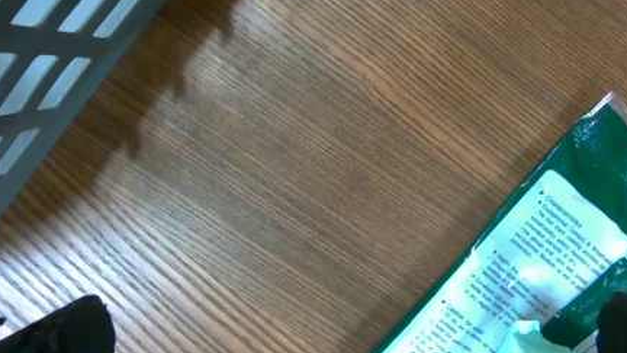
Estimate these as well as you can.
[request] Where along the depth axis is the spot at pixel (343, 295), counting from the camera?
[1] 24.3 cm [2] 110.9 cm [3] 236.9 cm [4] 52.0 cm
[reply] [1] 24.3 cm
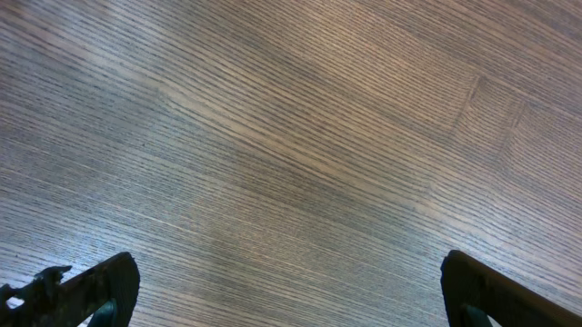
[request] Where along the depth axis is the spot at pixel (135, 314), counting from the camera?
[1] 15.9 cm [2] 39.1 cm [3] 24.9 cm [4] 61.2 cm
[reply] [1] 15.9 cm
